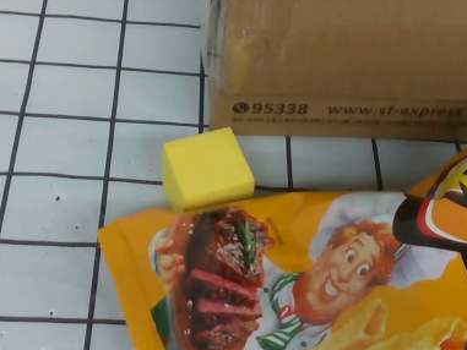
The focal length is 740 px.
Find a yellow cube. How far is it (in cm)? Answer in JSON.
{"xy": [205, 165], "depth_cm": 35.7}
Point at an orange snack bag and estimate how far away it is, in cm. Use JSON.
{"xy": [303, 322], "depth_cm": 28.1}
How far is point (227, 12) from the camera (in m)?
0.333
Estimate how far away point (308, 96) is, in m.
0.385
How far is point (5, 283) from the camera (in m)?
0.353
